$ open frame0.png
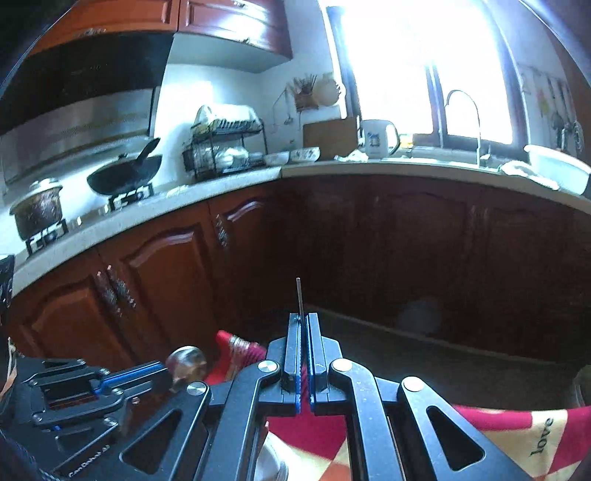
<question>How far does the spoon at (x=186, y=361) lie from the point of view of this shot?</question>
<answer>About 13.7 cm</answer>
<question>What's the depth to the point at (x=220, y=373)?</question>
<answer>About 36.7 cm</answer>
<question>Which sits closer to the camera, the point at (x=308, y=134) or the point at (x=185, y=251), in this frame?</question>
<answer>The point at (x=185, y=251)</answer>
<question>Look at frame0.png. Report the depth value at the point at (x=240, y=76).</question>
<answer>About 120.4 cm</answer>
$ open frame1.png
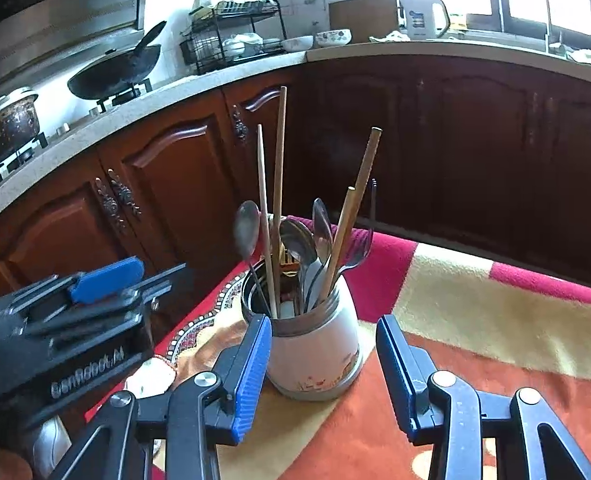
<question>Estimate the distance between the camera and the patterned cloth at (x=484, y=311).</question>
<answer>About 26.5 cm</answer>
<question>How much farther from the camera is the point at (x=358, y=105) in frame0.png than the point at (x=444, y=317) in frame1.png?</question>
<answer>88.5 cm</answer>
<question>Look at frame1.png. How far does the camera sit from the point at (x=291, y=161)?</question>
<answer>About 108.4 cm</answer>
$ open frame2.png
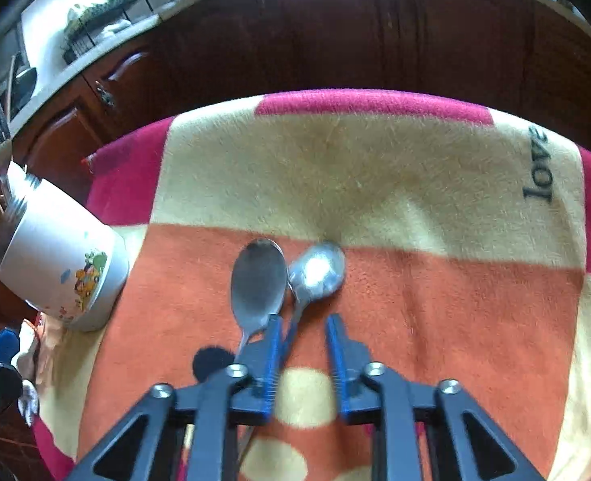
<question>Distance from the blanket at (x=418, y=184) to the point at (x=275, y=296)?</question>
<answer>About 10.2 cm</answer>
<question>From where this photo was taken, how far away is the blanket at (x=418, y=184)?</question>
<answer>About 12.7 cm</answer>
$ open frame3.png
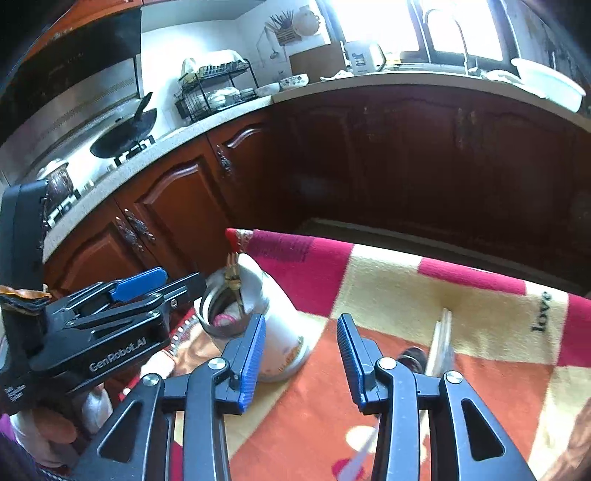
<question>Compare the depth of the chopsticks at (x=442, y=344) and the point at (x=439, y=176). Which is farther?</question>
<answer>The point at (x=439, y=176)</answer>
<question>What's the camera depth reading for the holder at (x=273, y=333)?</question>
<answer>About 21.0 cm</answer>
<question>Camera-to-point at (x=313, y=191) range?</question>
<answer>About 114.7 cm</answer>
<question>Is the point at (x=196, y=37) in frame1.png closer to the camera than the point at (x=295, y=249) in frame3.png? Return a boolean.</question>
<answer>False</answer>
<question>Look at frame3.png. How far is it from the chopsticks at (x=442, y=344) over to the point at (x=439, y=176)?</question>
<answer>About 75.0 cm</answer>
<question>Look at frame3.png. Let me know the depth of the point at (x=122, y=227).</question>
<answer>About 54.4 cm</answer>
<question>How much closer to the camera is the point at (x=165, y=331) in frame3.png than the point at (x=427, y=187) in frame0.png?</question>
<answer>54.4 cm</answer>
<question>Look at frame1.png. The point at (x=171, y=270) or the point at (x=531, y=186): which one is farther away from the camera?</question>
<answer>The point at (x=531, y=186)</answer>
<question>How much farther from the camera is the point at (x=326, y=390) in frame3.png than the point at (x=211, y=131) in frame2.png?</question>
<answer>6.1 cm</answer>
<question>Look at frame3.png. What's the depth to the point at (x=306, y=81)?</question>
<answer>About 93.3 cm</answer>
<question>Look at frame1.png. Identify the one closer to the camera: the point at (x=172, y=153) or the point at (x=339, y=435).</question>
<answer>The point at (x=339, y=435)</answer>
